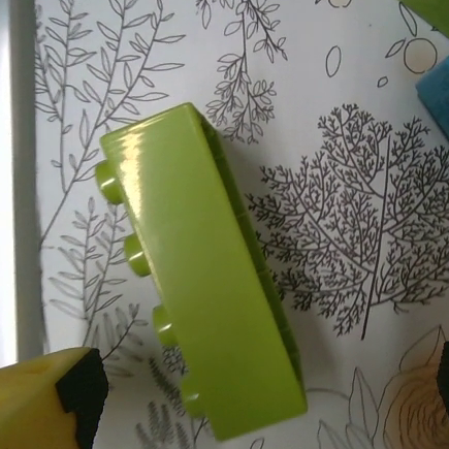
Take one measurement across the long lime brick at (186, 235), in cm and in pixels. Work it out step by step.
Physical size ~ 6.2 cm
Opposite edges: (143, 121), (260, 428)
Apparent size = sqrt((260 - 143)**2 + (428 - 121)**2) = 329 px
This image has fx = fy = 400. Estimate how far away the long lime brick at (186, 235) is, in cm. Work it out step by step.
Distance = focal length * physical size / apparent size = 400 * 6.2 / 329 = 7.5 cm
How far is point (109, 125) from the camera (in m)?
0.107
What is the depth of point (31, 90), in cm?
10.7
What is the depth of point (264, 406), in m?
0.076
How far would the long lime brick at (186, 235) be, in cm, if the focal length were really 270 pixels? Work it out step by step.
Distance = focal length * physical size / apparent size = 270 * 6.2 / 329 = 5.1 cm
